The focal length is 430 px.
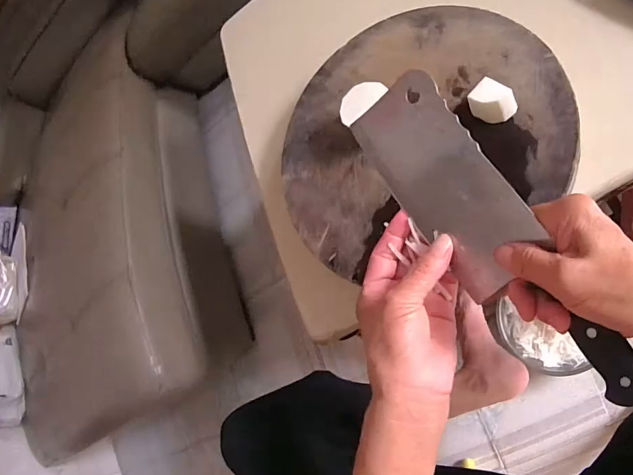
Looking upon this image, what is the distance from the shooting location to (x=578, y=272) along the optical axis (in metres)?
0.191

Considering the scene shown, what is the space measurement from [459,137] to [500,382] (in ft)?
1.523

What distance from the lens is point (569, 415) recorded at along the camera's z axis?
66.4 centimetres

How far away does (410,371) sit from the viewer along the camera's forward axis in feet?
0.830

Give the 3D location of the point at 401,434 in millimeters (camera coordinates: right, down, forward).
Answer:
(51, 128, 252)

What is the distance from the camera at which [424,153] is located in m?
0.286

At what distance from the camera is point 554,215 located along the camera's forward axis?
22.0 cm

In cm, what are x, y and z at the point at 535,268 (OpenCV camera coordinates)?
(12.3, 1.6, 21.8)

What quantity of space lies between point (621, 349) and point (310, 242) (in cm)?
30.7

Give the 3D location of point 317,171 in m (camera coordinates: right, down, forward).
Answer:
(0.000, -0.070, 0.452)

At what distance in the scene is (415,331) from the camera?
10.41 inches

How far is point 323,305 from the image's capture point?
0.486 metres

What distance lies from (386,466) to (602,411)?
0.648 metres

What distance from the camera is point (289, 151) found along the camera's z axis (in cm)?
47.9

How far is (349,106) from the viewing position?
1.298ft
